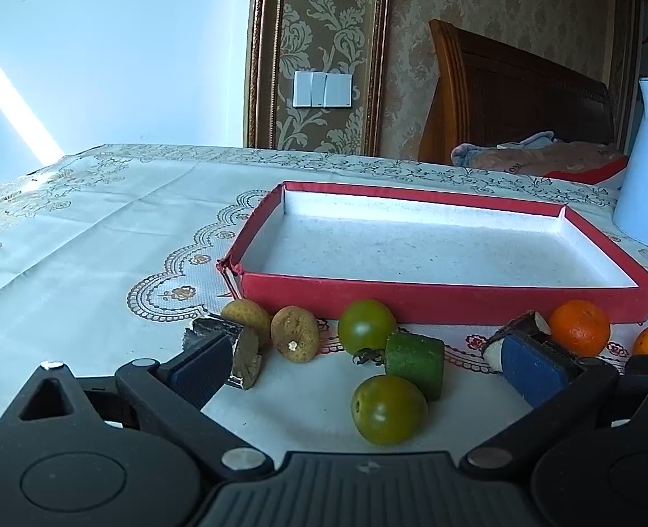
Prompt: Depth of point (x=315, y=357) from the viewer? I need it in inches.
Response: ~9.4 inches

Prompt: Straight-line distance, point (x=324, y=75) to point (x=454, y=427)? I need it in inches.
Response: ~38.6 inches

Prompt: delta depth point (x=324, y=75) vs point (x=18, y=240)? I need it in inches.
Response: ~25.6 inches

Prompt: How far from the camera would you say point (x=243, y=510) is? I need it in inches.
Response: ~1.9 inches

